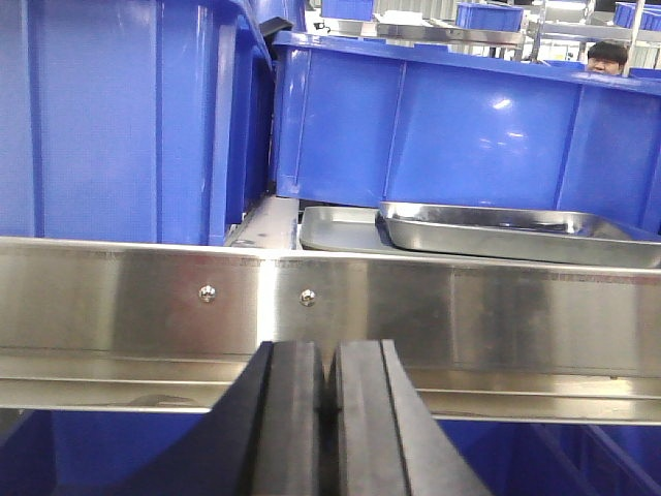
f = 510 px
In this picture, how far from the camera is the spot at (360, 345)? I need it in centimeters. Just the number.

10.7

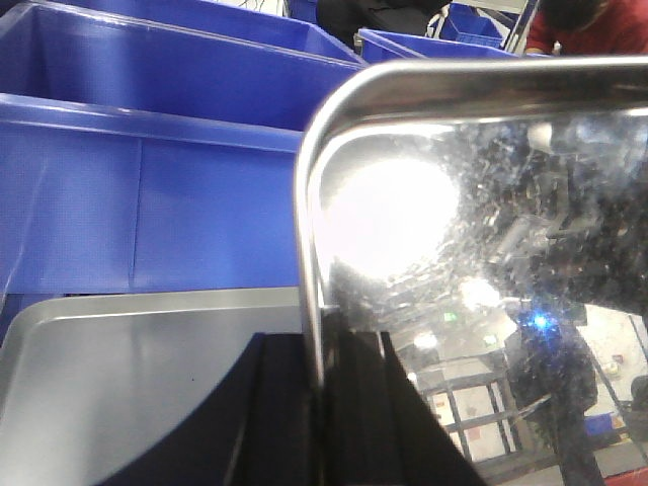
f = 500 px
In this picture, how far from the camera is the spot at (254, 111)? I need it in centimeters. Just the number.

69.2

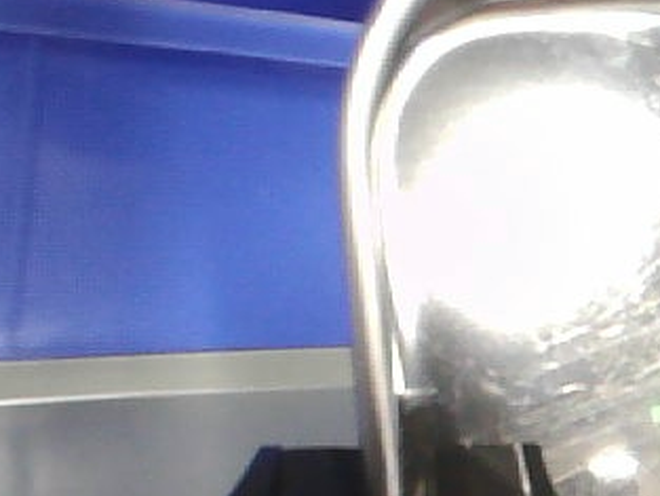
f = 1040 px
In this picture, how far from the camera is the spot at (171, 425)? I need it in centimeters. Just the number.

42.9

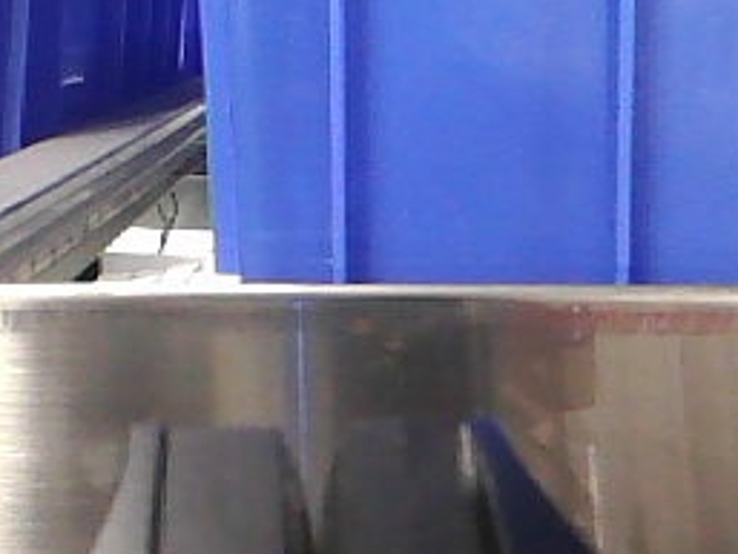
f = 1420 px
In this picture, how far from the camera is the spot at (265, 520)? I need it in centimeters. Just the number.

9.6

